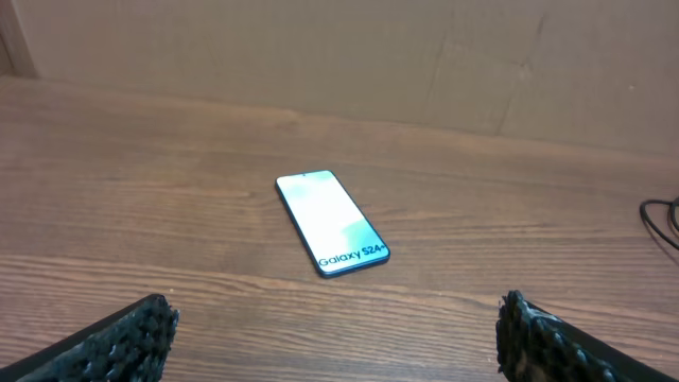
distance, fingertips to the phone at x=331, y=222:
27.0 cm
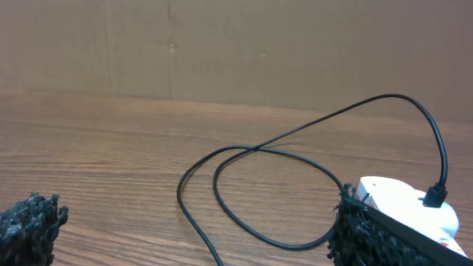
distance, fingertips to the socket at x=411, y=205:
28.7 cm
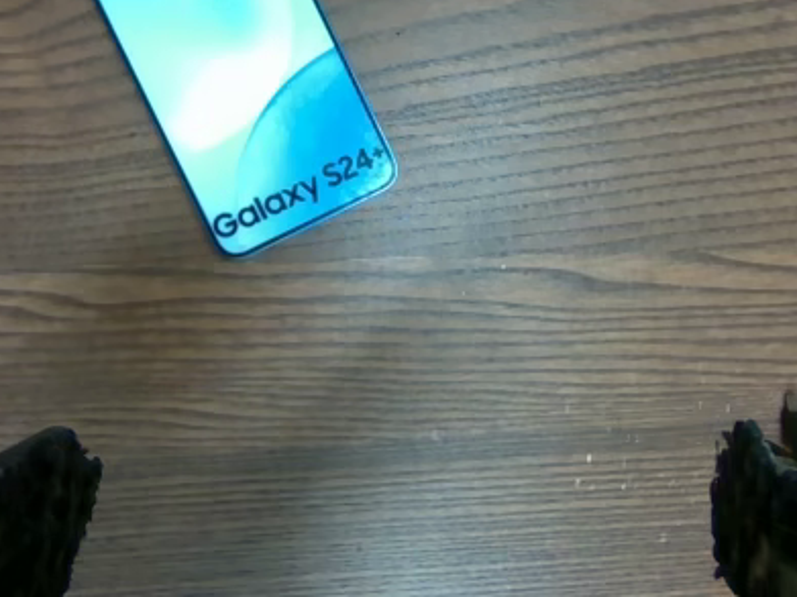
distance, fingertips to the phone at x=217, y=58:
19.4 cm
